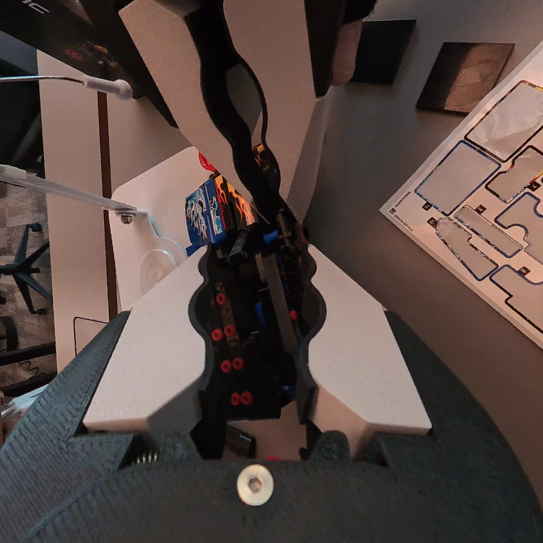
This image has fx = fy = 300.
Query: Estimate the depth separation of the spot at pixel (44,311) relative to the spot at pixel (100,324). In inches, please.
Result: 68.0 in
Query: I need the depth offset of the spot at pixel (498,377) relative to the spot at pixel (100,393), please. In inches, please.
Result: 3.7 in
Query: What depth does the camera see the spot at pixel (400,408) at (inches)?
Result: 2.6 in
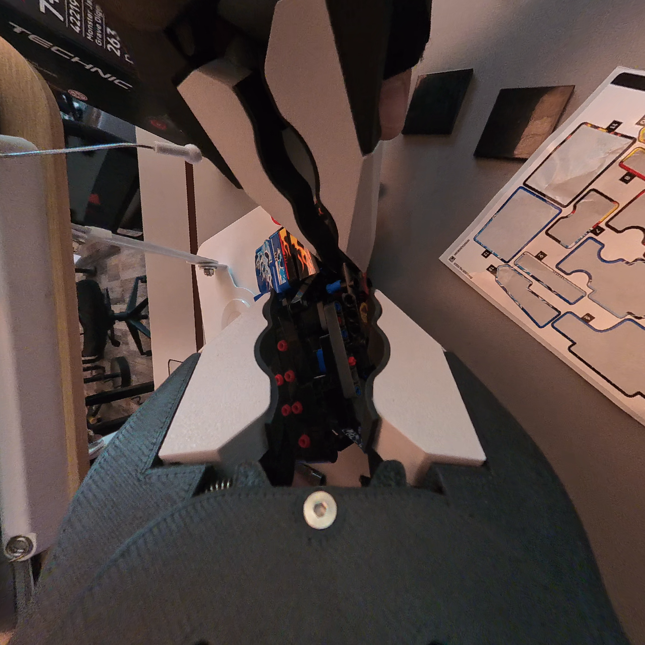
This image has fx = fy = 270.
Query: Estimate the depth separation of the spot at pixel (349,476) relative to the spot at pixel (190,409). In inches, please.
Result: 6.1 in
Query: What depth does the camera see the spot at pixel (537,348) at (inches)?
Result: 5.7 in
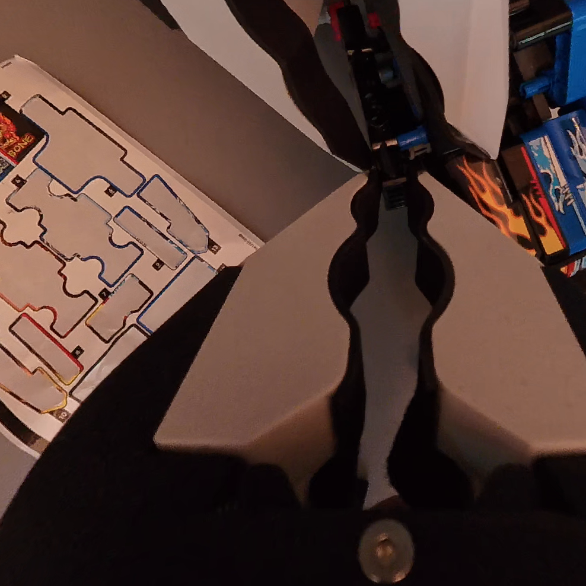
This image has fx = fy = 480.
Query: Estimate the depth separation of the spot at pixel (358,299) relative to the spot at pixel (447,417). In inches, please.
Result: 4.9 in
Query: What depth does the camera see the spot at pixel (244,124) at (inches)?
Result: 8.0 in
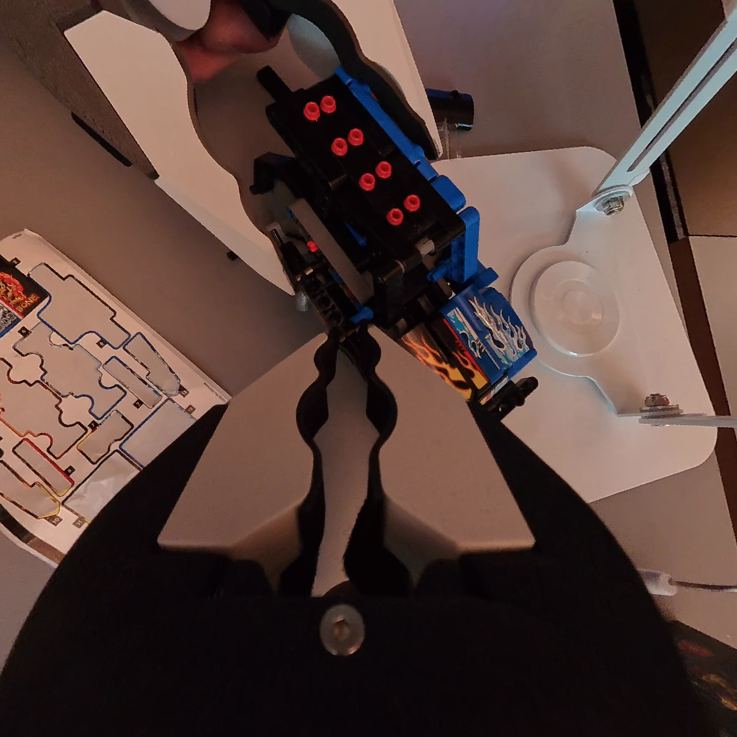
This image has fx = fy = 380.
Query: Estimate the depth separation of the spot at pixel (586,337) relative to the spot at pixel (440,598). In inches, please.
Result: 7.4 in
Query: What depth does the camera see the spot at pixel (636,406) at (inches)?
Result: 9.7 in
